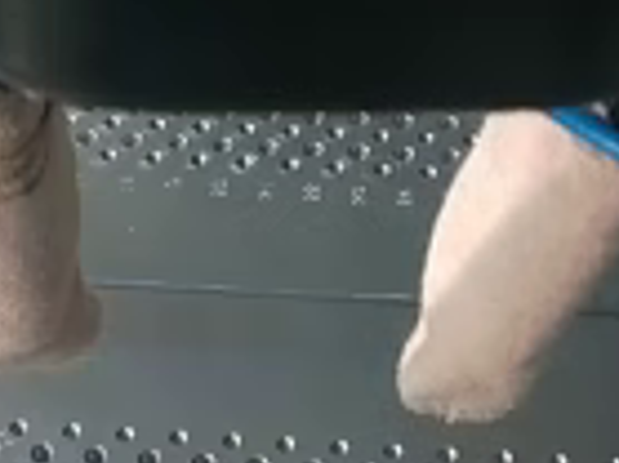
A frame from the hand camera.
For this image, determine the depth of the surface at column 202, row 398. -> 51.1 centimeters
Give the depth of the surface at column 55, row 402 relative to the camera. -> 50.4 centimeters
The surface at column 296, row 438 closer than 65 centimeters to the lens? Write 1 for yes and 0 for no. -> 1
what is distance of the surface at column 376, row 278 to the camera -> 55.5 centimeters
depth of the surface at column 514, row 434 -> 51.4 centimeters
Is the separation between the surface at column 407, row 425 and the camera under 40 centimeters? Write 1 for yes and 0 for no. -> 0
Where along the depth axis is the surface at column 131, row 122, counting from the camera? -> 59.8 centimeters
